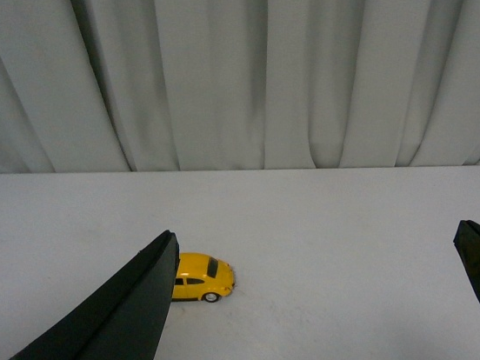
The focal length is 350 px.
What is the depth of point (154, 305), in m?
0.088
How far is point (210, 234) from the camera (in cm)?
46.0
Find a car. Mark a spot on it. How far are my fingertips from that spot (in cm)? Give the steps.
Where the fingertips would meet: pixel (301, 233), depth ≈ 10.0 cm
Car: pixel (205, 279), depth ≈ 35.8 cm
Forward = object depth - fingertip depth = 35.8 - 10.0 = 25.8 cm
Right of the fingertips ≈ -7.9 cm
Down from the fingertips ≈ 10.6 cm
Straight-line distance = √(forward² + right² + down²) = √(25.8² + (-7.9)² + 10.6²) = 29.0 cm
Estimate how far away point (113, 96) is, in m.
0.511
